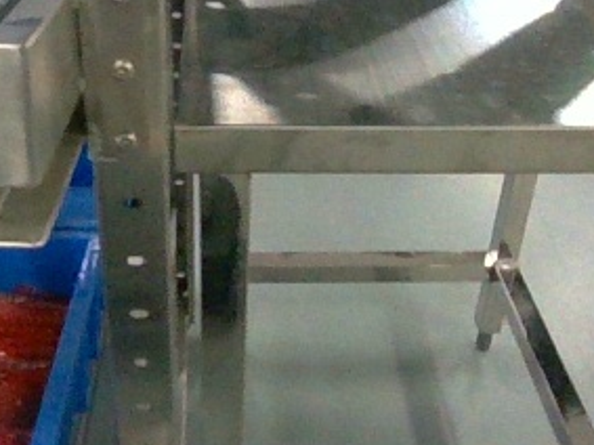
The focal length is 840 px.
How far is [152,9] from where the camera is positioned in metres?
0.474

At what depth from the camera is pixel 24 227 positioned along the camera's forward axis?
40.2 cm

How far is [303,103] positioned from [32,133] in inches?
10.89

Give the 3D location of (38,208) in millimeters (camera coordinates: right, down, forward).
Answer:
(-130, -7, 417)

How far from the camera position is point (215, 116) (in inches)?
23.04

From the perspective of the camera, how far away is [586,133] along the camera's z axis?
0.598m

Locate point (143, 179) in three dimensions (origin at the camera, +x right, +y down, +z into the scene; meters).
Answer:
(-0.100, -0.028, 0.545)

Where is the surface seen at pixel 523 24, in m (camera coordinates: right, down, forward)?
(0.200, -0.177, 0.758)

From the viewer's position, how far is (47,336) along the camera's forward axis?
0.943 metres

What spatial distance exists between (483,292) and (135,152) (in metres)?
1.091

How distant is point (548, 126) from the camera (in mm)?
597

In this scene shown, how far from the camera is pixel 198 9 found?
74.9cm

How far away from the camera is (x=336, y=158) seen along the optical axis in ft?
1.933

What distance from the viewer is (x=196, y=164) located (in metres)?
0.578
